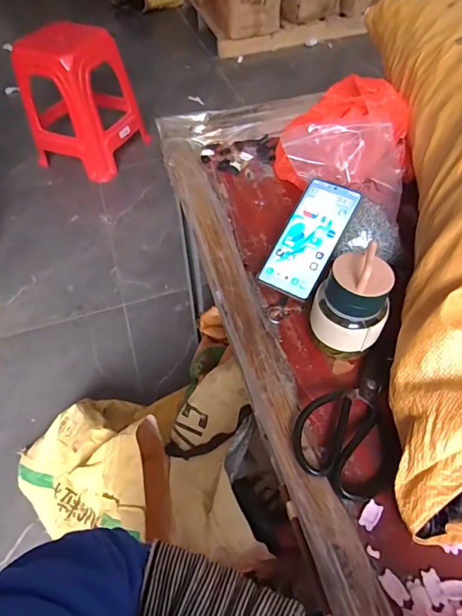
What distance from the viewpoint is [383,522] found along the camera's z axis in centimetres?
37.9

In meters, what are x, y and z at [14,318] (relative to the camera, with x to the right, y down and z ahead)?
(-0.699, 0.034, 1.377)

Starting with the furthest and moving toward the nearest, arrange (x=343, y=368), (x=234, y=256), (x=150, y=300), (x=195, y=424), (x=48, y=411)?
(x=150, y=300) → (x=48, y=411) → (x=195, y=424) → (x=234, y=256) → (x=343, y=368)

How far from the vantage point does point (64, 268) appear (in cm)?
150.9

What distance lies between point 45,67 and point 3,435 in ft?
4.475

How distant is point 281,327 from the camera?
51.7 cm

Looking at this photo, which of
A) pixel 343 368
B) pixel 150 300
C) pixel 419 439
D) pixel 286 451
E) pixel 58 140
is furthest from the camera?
pixel 58 140

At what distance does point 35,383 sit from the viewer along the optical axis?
121.9 cm

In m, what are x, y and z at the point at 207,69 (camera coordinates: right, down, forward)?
(-0.131, -1.322, 2.362)

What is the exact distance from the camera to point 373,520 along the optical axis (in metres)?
0.380

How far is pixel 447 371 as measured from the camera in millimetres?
379

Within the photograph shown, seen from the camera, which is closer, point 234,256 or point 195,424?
point 234,256

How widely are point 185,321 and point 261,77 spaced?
1646 mm

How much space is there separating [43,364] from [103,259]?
0.446 meters

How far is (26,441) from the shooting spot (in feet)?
3.748

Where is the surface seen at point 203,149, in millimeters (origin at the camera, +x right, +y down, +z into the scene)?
(-47, -276, 740)

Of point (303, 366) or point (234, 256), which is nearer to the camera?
point (303, 366)

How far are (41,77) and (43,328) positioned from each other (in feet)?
3.384

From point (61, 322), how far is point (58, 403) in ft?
0.950

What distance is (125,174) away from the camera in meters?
1.855

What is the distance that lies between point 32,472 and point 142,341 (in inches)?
18.31

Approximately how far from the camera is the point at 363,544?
0.370 metres

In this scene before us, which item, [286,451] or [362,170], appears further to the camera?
[362,170]
